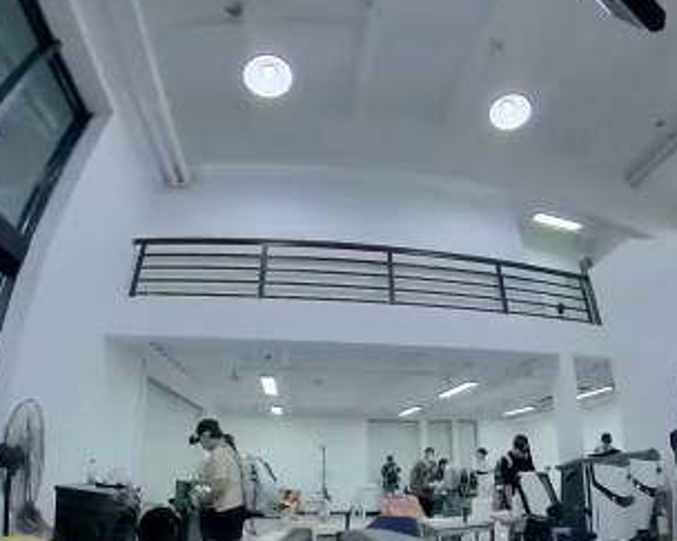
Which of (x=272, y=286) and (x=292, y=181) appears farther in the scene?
(x=292, y=181)

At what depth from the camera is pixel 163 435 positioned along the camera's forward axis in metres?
4.32

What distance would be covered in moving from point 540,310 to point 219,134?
16.548 feet

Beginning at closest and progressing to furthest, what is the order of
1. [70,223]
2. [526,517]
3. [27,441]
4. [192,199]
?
1. [27,441]
2. [526,517]
3. [70,223]
4. [192,199]

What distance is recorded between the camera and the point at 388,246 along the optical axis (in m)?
4.23

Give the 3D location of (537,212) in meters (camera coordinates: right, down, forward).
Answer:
(3.328, -1.111, 5.439)

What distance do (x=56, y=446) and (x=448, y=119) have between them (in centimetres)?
638.7

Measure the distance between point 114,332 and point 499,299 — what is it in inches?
180.68

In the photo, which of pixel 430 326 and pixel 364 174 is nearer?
pixel 430 326

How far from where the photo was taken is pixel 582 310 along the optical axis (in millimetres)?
4355

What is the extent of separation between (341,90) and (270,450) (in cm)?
614.5

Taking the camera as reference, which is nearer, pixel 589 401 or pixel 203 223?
pixel 203 223

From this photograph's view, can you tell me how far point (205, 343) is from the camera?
11.205 ft

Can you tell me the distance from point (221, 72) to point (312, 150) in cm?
156.3

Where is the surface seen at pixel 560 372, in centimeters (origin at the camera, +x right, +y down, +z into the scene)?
(279.0, 112.5, 365.4)

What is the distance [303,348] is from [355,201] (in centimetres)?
217.0

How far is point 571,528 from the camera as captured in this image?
1.99 m

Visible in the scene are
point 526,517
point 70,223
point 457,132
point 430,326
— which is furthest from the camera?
point 457,132

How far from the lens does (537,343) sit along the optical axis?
379.4 centimetres

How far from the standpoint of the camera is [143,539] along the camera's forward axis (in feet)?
6.25

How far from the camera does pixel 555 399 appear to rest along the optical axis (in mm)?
3589

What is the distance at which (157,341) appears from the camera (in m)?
3.25

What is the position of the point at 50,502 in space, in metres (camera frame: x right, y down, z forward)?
(-2.253, 1.615, 1.638)
